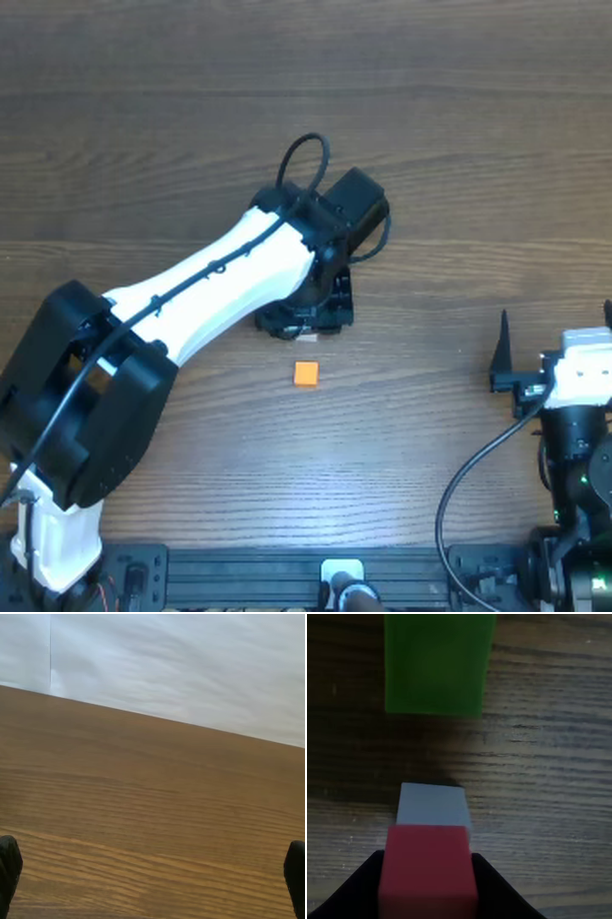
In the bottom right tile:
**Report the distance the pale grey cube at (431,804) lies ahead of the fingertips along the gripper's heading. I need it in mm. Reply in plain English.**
The forward offset of the pale grey cube at (431,804) from the gripper's fingertips along the tool axis is 15 millimetres.

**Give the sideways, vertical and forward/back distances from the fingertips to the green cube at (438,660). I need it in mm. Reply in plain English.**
I can touch the green cube at (438,660) with my fingertips by moving 3 millimetres right, 69 millimetres up and 1 millimetre forward.

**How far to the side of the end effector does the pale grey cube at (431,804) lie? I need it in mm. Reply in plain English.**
Measured sideways from the fingers, the position of the pale grey cube at (431,804) is 2 millimetres right.

